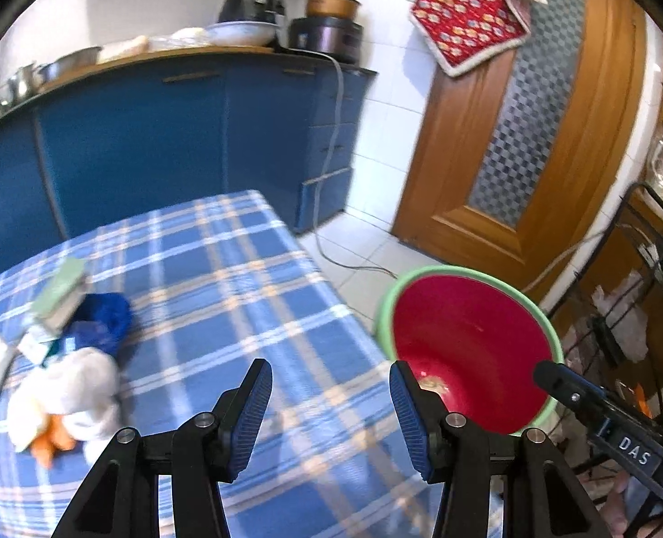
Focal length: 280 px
[request] Going by depth from the camera, is the spot at (x=337, y=165) the nearer one relative to the spot at (x=243, y=275)? Reply YES or NO.
[reply] NO
[request] Any idea how far the spot at (x=120, y=414) is from the spot at (x=243, y=275)? Use centimeters.
[reply] 17.4 cm
[request] The spot at (x=237, y=510) is how far from the camera? Use centimeters.
[reply] 11.3 cm
[request] Which one's further back, the spot at (x=120, y=414) or the spot at (x=135, y=192)?
[reply] The spot at (x=135, y=192)
[request] Work out how far the spot at (x=355, y=67) is from the camera's viewpoint. Use centimeters.
[reply] 92.4 cm
